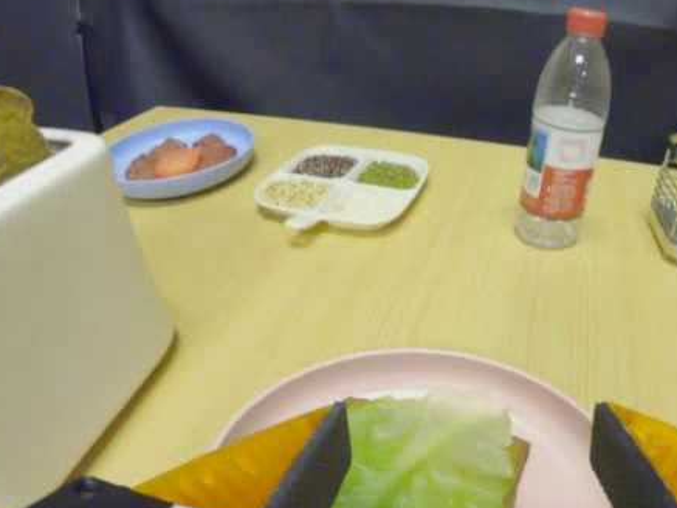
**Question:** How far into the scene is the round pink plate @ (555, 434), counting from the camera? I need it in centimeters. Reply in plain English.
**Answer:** Along the camera's viewing axis, the round pink plate @ (555, 434) is 23.6 cm out.

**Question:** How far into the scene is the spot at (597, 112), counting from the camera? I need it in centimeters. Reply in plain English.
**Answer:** Along the camera's viewing axis, the spot at (597, 112) is 34.0 cm out.

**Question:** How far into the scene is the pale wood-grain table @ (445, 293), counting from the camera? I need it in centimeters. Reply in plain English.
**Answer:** Along the camera's viewing axis, the pale wood-grain table @ (445, 293) is 37.8 cm out.

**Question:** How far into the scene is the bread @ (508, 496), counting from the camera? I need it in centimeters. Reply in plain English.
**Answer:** Along the camera's viewing axis, the bread @ (508, 496) is 19.4 cm out.

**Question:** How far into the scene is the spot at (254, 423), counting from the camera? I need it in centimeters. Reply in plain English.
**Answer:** Along the camera's viewing axis, the spot at (254, 423) is 25.5 cm out.

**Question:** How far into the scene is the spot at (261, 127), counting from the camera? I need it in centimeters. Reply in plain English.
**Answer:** Along the camera's viewing axis, the spot at (261, 127) is 71.7 cm out.

